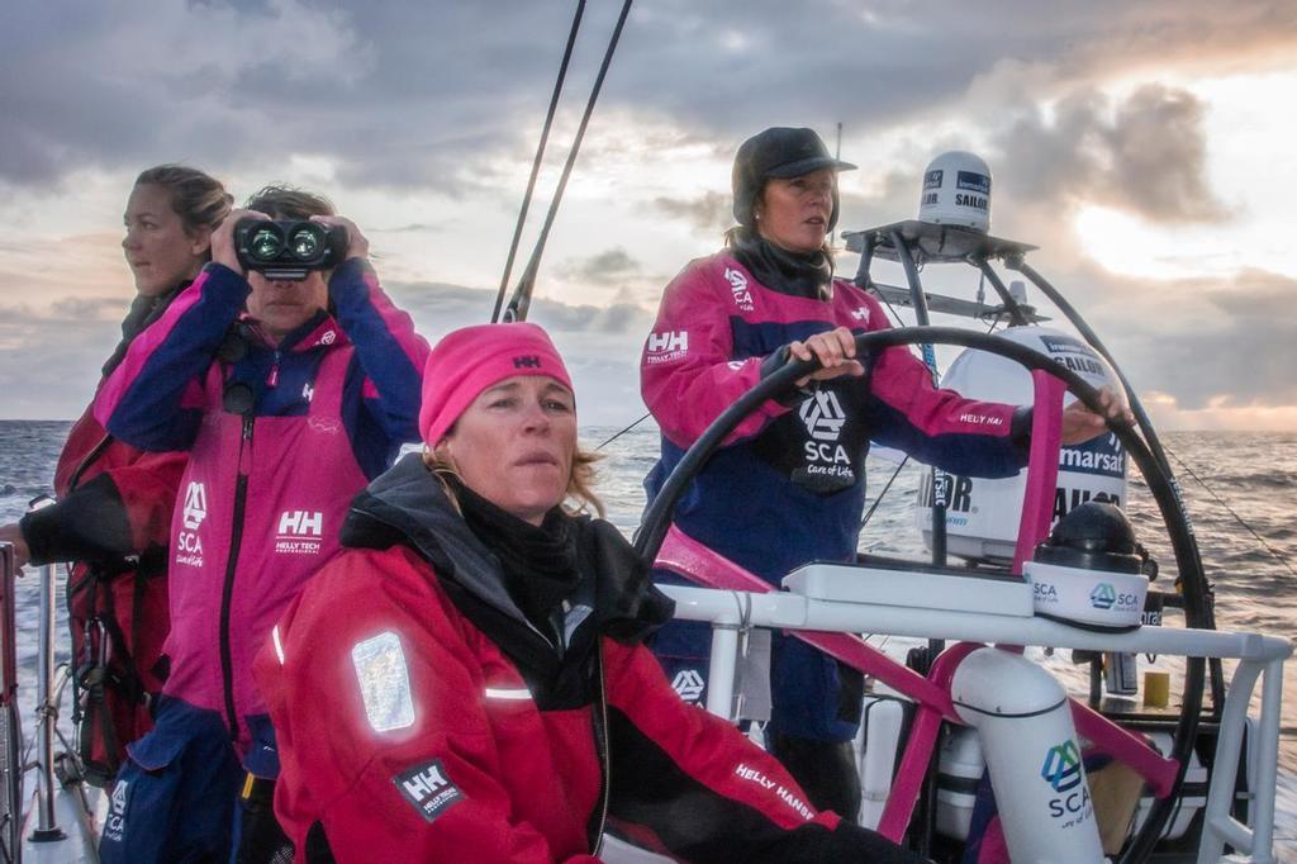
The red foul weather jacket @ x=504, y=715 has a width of 0.52 meters.
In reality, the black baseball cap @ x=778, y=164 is 0.20 meters wide.
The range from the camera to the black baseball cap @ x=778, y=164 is 3.51 meters.
